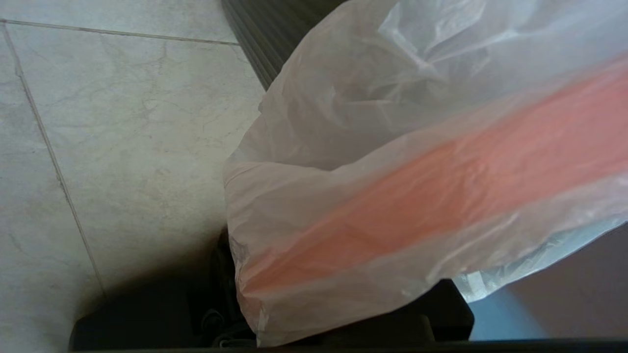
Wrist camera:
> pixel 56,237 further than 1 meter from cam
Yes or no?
no
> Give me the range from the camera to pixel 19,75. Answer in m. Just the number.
0.285
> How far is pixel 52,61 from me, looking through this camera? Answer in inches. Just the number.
11.2
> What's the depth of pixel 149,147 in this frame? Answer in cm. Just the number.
37.7
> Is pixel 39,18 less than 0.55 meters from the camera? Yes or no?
yes
